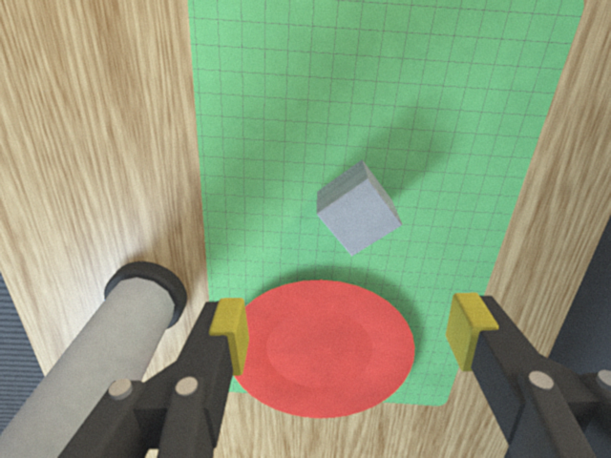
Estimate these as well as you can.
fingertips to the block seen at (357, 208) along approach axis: 20.8 cm
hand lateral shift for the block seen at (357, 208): 3.1 cm right
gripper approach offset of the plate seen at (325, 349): 25.8 cm
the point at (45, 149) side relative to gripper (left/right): Left
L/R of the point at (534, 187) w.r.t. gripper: Right
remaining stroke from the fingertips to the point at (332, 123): 26.3 cm
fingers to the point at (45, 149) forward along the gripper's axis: 27.1 cm
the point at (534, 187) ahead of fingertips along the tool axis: 25.8 cm
